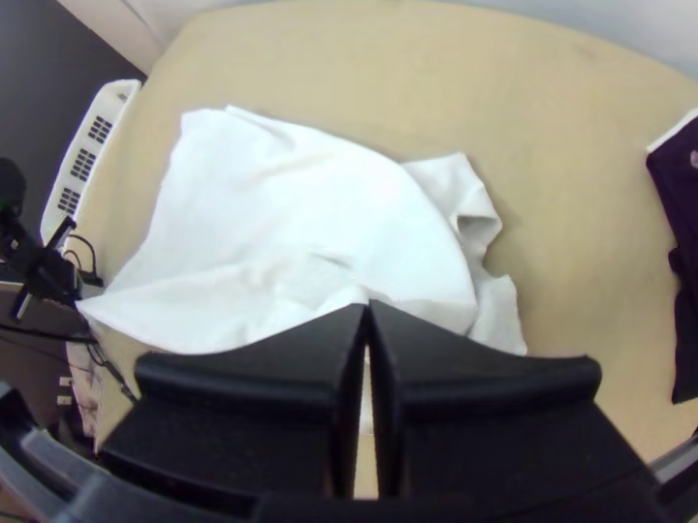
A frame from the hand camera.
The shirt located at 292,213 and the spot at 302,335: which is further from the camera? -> The shirt located at 292,213.
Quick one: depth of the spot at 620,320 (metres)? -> 0.234 m.
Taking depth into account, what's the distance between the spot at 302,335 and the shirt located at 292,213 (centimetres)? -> 30.7 cm.
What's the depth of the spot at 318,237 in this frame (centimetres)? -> 32.9 cm.
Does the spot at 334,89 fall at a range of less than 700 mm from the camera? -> Yes.
